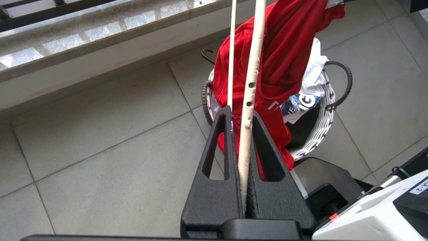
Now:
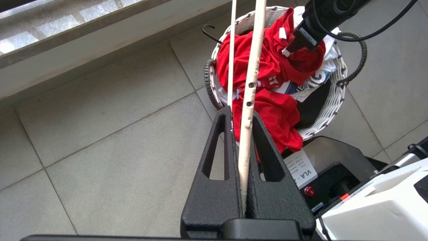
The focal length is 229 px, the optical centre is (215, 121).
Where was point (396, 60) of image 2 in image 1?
[381, 88]
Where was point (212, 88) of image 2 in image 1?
[209, 107]
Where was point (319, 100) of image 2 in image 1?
[309, 123]
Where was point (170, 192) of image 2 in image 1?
[162, 210]
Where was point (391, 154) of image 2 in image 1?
[379, 177]
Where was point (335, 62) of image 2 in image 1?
[324, 88]
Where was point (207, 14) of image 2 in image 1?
[205, 39]
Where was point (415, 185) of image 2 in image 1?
[393, 202]
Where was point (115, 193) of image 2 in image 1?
[105, 209]
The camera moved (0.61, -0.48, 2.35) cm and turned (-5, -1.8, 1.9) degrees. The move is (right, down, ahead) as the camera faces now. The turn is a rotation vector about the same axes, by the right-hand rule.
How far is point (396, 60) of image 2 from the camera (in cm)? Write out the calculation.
Same point in image 1: (381, 88)
Lens distortion: small
Corrected for the turn = (381, 88) rotated by (5, 1.8, -1.9) degrees = (394, 60)
Parallax in x = 394 - 396 = -2 px, too small to triangulate
Depth by eye: about 106.1 cm
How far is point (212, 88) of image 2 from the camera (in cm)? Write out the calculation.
Same point in image 1: (209, 107)
Lens distortion: small
Corrected for the turn = (209, 107) rotated by (5, 1.8, -1.9) degrees = (215, 87)
Parallax in x = 215 - 212 = 3 px, too small to triangulate
Depth by eye: about 50.6 cm
